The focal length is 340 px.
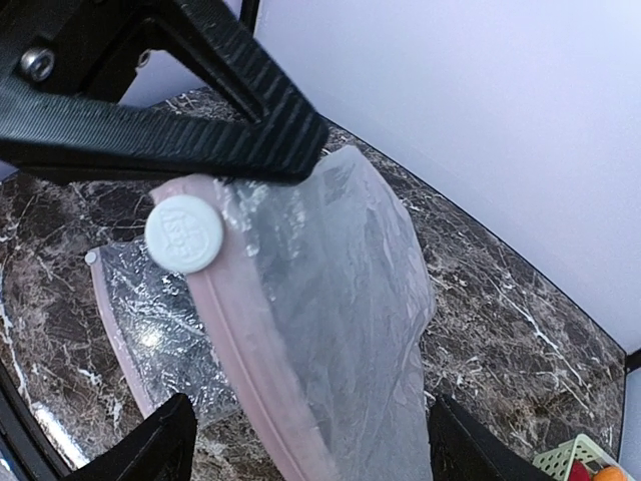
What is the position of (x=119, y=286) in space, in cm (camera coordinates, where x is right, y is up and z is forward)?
(-22.4, -5.3, 35.7)

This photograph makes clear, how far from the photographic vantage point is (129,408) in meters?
0.282

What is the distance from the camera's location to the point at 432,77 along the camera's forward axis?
55.0cm

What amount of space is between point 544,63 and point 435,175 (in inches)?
12.24

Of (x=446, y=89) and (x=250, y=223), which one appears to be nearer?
(x=250, y=223)

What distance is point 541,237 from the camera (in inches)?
22.26

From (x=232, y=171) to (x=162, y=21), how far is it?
0.046 meters

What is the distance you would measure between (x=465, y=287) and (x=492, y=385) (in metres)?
0.161

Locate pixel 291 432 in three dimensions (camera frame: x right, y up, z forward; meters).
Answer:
(-0.005, -0.046, 0.074)

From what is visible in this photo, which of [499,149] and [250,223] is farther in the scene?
[499,149]

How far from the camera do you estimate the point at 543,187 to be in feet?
1.706

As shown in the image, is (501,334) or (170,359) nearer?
(170,359)

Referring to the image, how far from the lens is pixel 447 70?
0.525 meters

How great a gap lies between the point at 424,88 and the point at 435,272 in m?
0.337

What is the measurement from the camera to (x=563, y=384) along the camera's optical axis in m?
0.421

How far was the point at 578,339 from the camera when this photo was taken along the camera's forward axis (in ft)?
1.607

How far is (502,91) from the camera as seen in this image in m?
0.485
